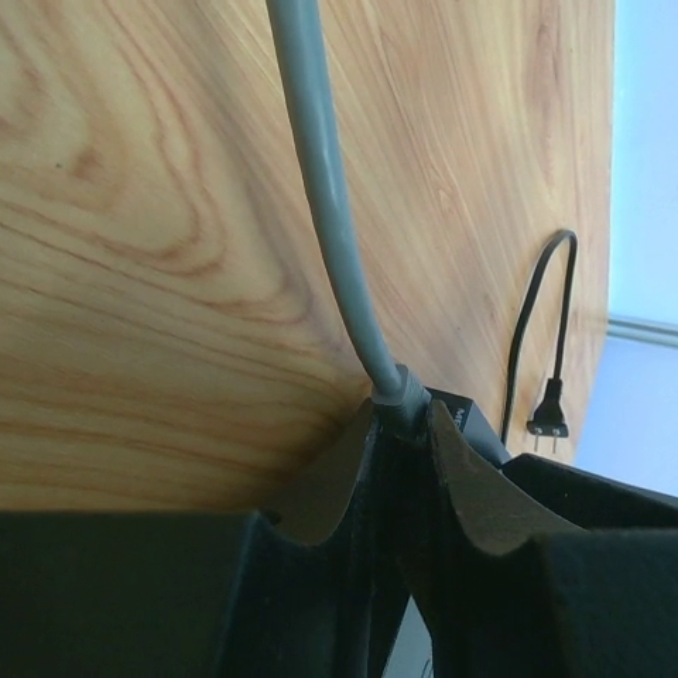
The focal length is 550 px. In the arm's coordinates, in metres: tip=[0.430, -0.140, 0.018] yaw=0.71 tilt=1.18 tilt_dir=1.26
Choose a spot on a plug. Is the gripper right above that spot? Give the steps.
Plug: pixel (547, 423)
Where the gripper would land: (366, 410)
Offset right in the image ≈ 0.233 m
Offset up in the image ≈ -0.117 m
Image right, in the arm's axes = (cos(yaw), sin(yaw)) = (cos(0.71), sin(0.71)) = (0.758, 0.652)
Image up, in the arm's axes = (-sin(yaw), cos(yaw)) = (-0.652, 0.758)
Move = offset right × image right + offset up × image up = 0.233 × (0.758, 0.652) + (-0.117) × (-0.652, 0.758) = (0.253, 0.063) m
New position = tip + move = (0.430, -0.140) + (0.253, 0.063) = (0.683, -0.077) m
Length of the move = √(0.253² + 0.063²) = 0.261 m
Lined up (within 0.02 m)? 0.261 ≥ 0.02, so no
